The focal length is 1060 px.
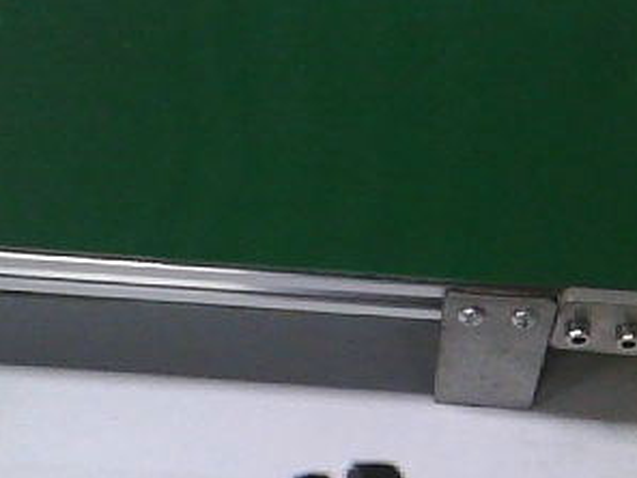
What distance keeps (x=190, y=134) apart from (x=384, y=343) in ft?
0.301

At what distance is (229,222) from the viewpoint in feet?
1.057

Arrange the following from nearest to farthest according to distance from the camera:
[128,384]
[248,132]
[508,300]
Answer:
[508,300] < [248,132] < [128,384]

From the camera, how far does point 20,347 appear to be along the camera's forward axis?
1.196ft

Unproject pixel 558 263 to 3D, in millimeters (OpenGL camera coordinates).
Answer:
(70, -7, -310)

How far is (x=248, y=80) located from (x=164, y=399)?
113 mm

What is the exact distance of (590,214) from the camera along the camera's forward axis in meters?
0.320

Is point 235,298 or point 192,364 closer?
point 235,298

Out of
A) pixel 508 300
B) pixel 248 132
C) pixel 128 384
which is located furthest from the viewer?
pixel 128 384

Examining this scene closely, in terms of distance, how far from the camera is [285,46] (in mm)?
365

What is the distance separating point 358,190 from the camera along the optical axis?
328 millimetres

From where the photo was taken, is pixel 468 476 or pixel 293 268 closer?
pixel 293 268

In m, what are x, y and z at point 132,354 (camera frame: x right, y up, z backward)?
(-0.063, -0.039, -0.362)

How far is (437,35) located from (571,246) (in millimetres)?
96

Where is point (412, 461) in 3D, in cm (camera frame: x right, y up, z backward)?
(3.1, -7.4, -34.9)

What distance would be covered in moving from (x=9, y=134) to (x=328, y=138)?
0.337 feet

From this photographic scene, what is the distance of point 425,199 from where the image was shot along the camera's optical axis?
1.068 feet

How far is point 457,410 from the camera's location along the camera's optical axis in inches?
14.14

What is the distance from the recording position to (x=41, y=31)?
37.3cm

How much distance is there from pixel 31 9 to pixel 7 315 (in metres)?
0.111

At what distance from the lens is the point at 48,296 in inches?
13.01

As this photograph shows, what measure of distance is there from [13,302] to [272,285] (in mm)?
87

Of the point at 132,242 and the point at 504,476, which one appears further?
the point at 504,476
